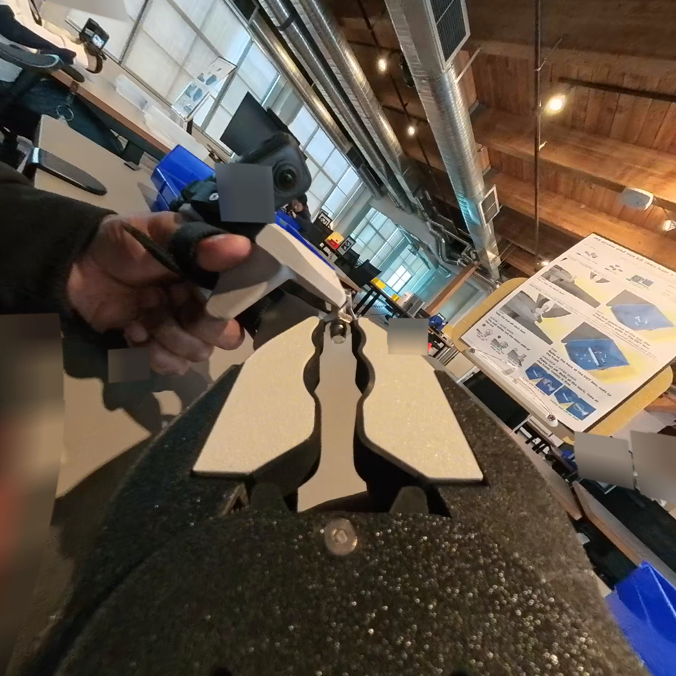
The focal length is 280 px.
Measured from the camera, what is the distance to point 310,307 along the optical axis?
180mm

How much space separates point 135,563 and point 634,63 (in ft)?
10.818

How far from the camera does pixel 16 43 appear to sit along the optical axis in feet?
3.794

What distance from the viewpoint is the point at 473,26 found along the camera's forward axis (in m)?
2.607

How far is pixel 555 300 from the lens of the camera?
0.626 metres

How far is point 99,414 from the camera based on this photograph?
0.157 metres

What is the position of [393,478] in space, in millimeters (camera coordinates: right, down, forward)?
(13, 34, 68)

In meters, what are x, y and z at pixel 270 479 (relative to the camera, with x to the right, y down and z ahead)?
(-0.016, 0.033, 0.065)

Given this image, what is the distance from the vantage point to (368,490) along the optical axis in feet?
0.831

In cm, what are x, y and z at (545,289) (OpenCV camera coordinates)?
(46.9, -11.0, 64.2)

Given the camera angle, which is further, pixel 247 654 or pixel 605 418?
pixel 605 418

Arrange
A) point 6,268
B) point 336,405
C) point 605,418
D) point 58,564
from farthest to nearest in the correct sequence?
point 605,418 → point 336,405 → point 6,268 → point 58,564

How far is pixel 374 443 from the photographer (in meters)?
0.069

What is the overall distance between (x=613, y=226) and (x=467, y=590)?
5344mm

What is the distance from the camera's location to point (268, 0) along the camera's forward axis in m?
3.850

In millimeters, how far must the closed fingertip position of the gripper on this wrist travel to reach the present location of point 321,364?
287

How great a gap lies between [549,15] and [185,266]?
12.156 feet

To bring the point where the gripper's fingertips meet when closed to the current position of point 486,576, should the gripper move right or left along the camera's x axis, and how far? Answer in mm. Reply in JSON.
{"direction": "right", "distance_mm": 24}

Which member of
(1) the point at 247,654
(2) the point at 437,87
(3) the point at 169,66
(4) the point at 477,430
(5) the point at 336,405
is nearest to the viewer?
(1) the point at 247,654

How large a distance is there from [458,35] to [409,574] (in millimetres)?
3517

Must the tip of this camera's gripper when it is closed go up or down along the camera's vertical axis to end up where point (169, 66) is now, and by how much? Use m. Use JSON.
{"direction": "up", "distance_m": 4.773}

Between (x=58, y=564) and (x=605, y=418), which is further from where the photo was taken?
(x=605, y=418)

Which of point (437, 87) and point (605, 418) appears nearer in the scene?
point (605, 418)

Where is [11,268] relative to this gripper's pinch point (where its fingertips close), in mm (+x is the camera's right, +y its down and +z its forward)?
(-177, -27, 11)

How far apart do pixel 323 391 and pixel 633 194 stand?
12.733 ft

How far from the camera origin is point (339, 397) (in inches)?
14.96

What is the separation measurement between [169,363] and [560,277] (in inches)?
30.97
